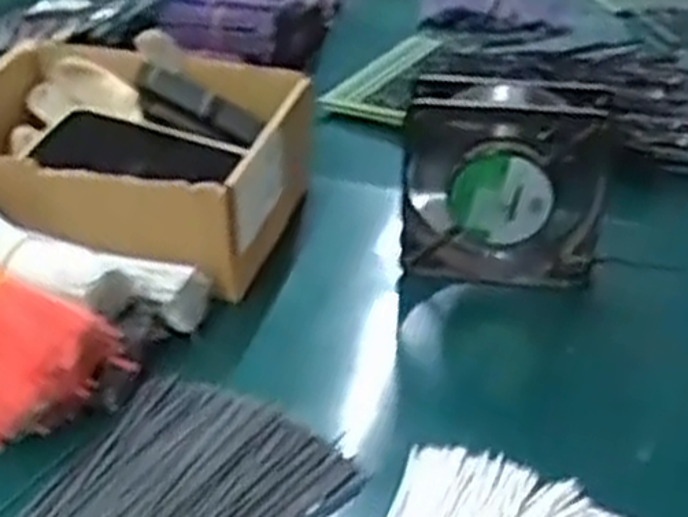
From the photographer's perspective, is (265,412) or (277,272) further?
(277,272)

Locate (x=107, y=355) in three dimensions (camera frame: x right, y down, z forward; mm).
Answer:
(-123, 51, 552)

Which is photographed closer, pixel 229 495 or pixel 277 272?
pixel 229 495

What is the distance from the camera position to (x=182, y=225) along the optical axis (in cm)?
63.7

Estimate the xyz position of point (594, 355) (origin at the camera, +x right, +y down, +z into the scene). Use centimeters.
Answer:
(16.0, 6.2, 68.8)

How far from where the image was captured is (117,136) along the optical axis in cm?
75.7

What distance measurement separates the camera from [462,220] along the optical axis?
2.219 feet

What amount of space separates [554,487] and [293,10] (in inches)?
25.97

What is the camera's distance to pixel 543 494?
1.648 ft

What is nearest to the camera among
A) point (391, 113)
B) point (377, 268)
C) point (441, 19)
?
point (377, 268)

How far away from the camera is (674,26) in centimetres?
112.3

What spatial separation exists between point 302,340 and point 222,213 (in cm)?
11.3

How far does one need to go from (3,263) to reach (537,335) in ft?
1.091

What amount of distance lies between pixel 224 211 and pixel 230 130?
12.7cm

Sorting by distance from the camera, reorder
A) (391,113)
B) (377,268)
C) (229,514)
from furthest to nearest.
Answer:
(391,113) → (377,268) → (229,514)

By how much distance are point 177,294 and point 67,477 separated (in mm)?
136

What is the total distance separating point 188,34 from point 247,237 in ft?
1.276

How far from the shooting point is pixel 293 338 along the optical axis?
0.693 m

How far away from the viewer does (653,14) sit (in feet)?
3.849

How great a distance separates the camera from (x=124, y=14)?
3.282ft

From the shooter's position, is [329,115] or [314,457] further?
[329,115]

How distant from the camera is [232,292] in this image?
659mm

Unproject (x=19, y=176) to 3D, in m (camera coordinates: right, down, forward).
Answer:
(-0.196, -0.050, 0.643)
